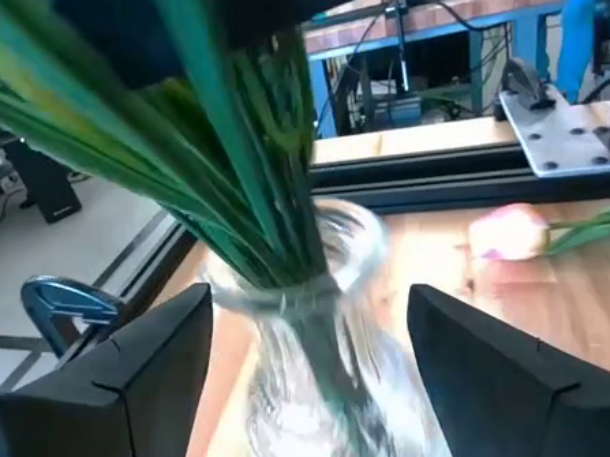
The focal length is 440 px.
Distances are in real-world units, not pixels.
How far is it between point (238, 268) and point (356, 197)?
25.5cm

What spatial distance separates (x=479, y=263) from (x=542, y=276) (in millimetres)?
36

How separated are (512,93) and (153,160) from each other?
45.5 cm

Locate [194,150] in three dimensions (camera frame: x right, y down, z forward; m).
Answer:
(-0.022, -0.016, 0.088)

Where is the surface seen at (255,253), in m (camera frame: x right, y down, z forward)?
(-0.012, 0.006, 0.109)

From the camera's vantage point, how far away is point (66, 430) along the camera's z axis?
4.2cm

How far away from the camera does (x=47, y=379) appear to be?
0.059 m

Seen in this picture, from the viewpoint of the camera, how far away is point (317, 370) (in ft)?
0.443

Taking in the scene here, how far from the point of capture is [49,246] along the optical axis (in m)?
2.566

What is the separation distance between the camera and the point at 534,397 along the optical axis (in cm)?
6.5

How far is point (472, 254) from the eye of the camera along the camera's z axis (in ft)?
0.982

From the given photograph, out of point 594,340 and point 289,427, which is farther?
point 594,340

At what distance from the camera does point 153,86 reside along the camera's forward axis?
0.079 m

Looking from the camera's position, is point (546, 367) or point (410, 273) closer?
point (546, 367)

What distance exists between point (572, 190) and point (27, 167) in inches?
121.66

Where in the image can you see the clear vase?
[315, 349]

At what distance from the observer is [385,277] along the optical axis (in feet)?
0.985

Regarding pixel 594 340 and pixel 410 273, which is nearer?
pixel 594 340
